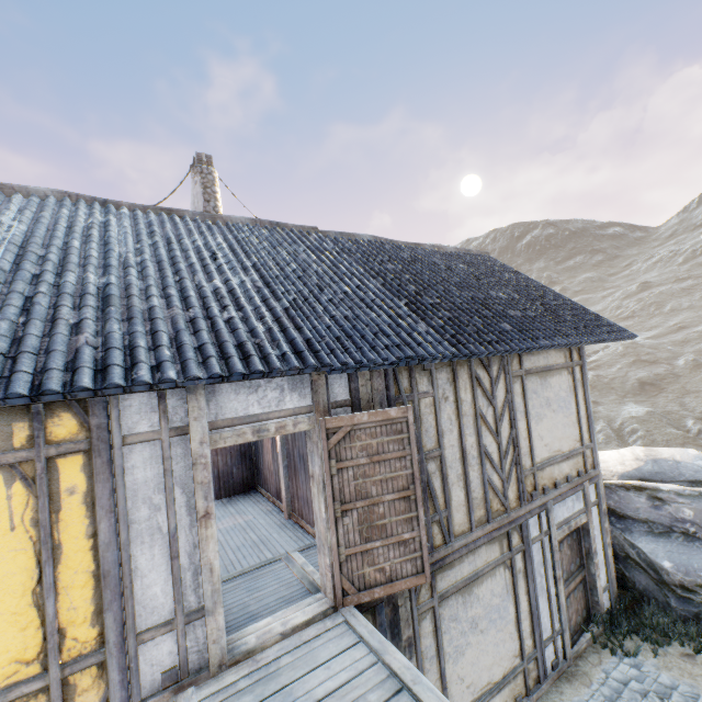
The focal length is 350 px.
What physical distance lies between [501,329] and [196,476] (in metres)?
5.05

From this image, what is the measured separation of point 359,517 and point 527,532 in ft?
12.3

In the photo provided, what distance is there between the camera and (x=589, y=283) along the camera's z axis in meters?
72.6

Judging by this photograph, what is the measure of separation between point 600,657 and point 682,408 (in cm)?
3178

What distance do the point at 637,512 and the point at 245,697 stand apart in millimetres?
9126

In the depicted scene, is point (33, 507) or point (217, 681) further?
point (217, 681)

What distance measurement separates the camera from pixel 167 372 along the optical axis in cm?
291

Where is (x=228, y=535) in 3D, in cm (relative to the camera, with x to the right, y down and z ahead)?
(-226, 341, 648)

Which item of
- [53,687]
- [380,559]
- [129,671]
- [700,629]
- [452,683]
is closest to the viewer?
[53,687]

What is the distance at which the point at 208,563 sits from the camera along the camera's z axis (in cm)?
344

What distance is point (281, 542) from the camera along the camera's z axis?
6.03 m

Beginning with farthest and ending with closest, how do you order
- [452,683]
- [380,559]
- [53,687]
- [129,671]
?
[452,683] > [380,559] > [129,671] > [53,687]

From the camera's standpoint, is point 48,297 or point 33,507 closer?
point 33,507

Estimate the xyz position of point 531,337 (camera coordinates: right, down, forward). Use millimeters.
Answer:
(3058, -232, 5949)

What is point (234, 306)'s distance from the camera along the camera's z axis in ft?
13.8

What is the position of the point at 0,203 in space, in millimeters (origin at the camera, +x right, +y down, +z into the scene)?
(-4809, -2024, 4816)

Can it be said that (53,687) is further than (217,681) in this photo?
No

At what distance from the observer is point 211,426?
11.8ft

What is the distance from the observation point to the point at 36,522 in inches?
113

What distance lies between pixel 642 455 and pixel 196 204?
13.9m

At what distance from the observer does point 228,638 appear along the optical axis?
3.73m

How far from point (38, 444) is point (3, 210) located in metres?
3.70

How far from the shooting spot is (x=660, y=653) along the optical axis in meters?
6.46
